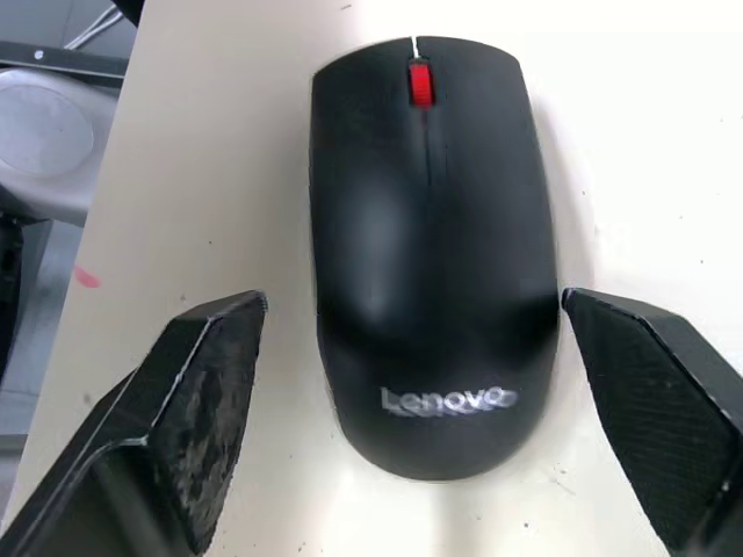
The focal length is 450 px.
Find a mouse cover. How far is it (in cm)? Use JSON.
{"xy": [432, 250], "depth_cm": 10.2}
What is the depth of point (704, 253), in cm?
12.0
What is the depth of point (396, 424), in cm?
9.9
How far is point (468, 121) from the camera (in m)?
0.111
